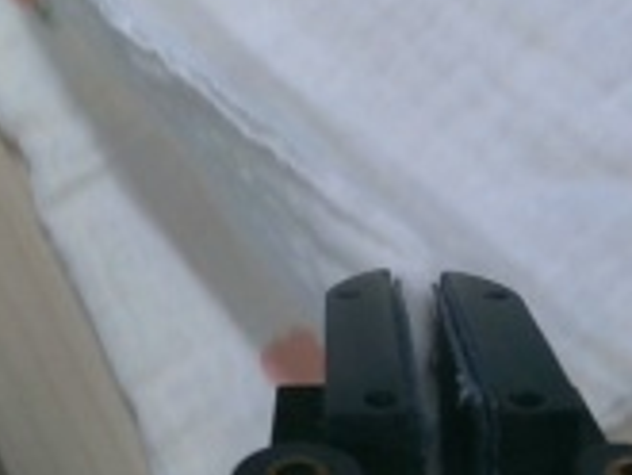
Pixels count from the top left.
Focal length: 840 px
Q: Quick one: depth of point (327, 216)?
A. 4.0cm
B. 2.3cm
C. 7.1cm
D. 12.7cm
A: D. 12.7cm
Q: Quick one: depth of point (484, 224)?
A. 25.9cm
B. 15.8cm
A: B. 15.8cm
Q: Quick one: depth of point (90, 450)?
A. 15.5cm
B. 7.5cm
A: A. 15.5cm
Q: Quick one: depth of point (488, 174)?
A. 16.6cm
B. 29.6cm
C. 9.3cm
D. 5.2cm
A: A. 16.6cm
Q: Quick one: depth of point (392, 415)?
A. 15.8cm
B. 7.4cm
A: B. 7.4cm
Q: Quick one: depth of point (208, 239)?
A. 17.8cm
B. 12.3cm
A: A. 17.8cm
